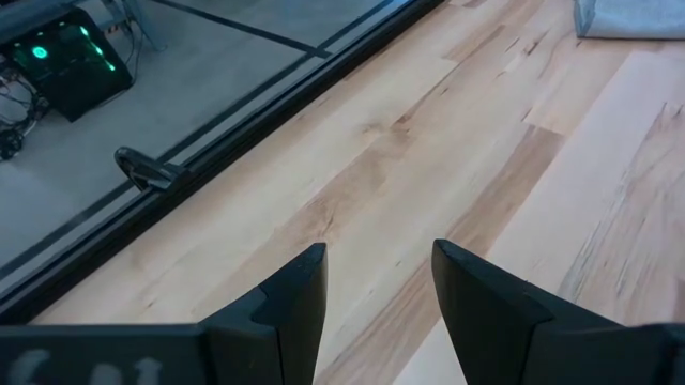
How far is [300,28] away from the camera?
2.36 m

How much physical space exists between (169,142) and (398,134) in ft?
5.85

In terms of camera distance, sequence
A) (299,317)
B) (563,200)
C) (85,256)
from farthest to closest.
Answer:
(85,256) → (563,200) → (299,317)

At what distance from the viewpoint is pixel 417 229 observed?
0.25 m

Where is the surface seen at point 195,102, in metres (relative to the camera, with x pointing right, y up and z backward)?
(-0.871, 0.544, -1.995)

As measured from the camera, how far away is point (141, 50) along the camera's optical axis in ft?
8.50

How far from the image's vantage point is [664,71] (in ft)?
1.00

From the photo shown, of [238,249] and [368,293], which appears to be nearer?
[368,293]

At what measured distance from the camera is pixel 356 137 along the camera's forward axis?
1.047ft

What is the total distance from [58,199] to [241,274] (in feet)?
6.41

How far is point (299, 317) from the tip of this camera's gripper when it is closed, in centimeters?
4.4

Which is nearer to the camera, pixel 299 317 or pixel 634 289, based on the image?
pixel 299 317

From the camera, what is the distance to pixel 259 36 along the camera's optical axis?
238.4 cm

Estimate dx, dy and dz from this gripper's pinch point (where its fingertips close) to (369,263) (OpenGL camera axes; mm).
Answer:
(6, -27, -126)

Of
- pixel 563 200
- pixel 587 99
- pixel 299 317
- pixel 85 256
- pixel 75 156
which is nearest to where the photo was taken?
pixel 299 317

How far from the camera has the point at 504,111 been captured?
308mm

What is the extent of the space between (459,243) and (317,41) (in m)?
2.24

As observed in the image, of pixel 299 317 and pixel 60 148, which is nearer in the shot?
pixel 299 317

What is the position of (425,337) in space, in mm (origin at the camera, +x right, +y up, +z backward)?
(46, -82, -200)

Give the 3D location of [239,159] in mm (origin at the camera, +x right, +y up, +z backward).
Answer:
(-101, 34, -326)

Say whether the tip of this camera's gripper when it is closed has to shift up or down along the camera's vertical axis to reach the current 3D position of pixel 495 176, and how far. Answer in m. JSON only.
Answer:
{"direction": "up", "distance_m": 0.034}

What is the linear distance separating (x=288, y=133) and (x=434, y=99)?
0.14 meters

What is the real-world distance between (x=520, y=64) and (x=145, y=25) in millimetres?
2889

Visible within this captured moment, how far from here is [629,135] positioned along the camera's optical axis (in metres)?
0.27

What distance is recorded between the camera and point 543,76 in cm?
33.0

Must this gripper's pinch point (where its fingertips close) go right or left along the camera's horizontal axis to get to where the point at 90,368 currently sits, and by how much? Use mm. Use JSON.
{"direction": "left", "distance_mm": 37}

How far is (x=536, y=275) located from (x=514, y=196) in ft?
0.20
